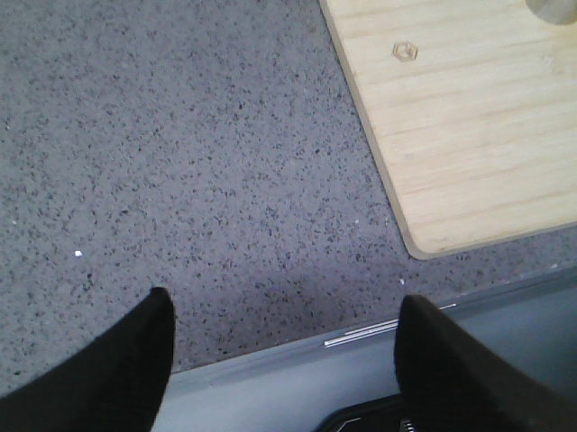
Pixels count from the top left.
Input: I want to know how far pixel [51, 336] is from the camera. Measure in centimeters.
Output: Its depth is about 24.5 cm.
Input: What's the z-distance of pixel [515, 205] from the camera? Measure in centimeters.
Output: Estimated at 26.1 cm.
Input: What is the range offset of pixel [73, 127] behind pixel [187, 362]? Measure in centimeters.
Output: It's 5.2 cm farther away.
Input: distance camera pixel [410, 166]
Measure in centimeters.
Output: About 26.9 cm.
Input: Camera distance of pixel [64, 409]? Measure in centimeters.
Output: Depth: 6.6 cm.
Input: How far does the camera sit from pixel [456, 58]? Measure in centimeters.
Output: About 30.0 cm.
